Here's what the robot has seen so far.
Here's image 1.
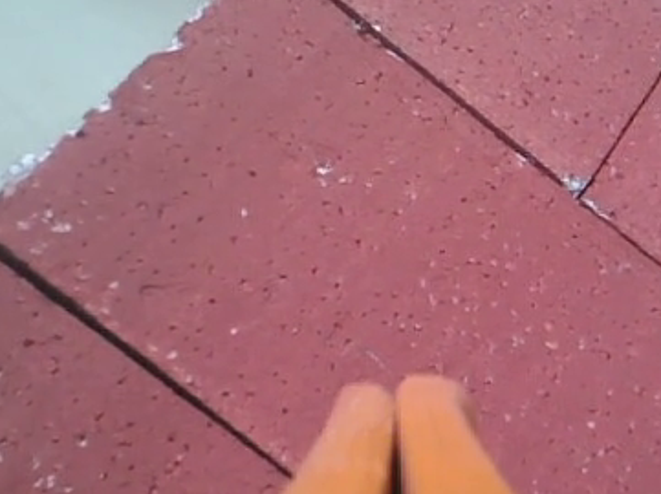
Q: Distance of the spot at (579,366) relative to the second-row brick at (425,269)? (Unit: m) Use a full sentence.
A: The Euclidean distance from the second-row brick at (425,269) to the spot at (579,366) measures 0.053m.
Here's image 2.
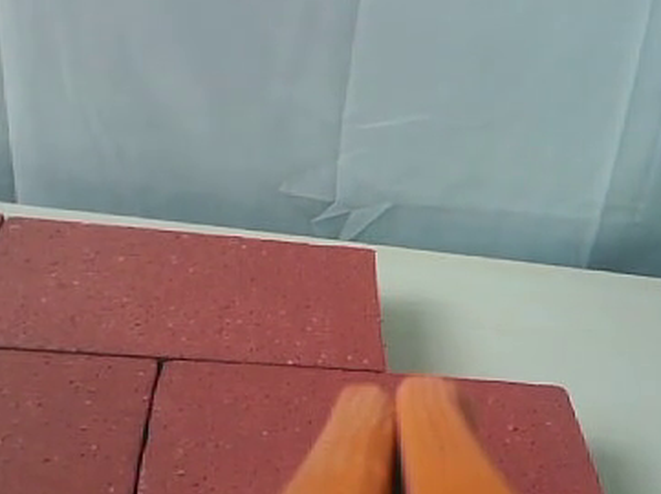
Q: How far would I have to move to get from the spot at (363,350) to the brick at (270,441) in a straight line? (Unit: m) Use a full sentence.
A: Going straight from the spot at (363,350) to the brick at (270,441) covers 0.088m.
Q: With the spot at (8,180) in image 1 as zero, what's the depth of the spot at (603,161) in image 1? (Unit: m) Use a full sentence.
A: Measured from the camera, the spot at (603,161) in image 1 sits behind the spot at (8,180) in image 1 by 0.044m.
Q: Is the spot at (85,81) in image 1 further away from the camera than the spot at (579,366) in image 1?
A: yes
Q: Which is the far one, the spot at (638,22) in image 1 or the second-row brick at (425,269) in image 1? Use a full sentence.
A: Checking the spot at (638,22) in image 1 against the second-row brick at (425,269) in image 1, the farther from the camera turns out to be the spot at (638,22) in image 1.
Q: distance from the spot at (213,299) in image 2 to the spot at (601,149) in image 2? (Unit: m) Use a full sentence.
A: The distance from the spot at (213,299) in image 2 to the spot at (601,149) in image 2 is 0.332m.
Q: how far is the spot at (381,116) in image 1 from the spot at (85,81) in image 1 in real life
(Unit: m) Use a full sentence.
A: The spot at (85,81) in image 1 and the spot at (381,116) in image 1 are 0.101m apart.
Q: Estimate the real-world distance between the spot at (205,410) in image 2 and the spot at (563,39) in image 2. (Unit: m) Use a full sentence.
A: The spot at (205,410) in image 2 and the spot at (563,39) in image 2 are 0.365m apart.
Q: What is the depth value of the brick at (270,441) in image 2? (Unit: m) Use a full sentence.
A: The brick at (270,441) in image 2 appears at a camera distance of 0.467m.
